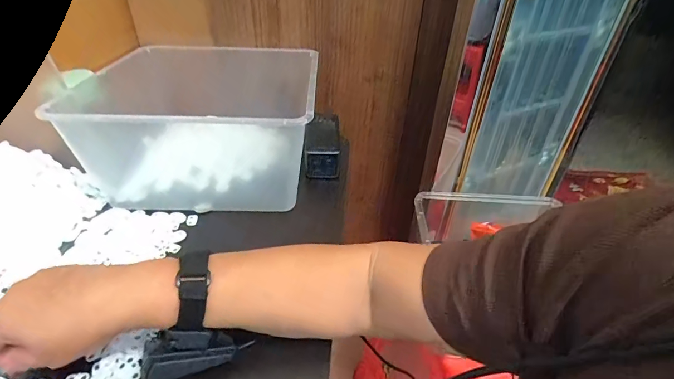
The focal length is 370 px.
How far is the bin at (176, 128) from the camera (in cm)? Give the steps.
Opposite edges: (34, 114), (314, 114)
True size ≈ 42.7 cm
Apparent size = 314 − 34 = 280 px
Depth = focal length × true size / apparent size = 370 × 42.7 / 280 = 56.4 cm
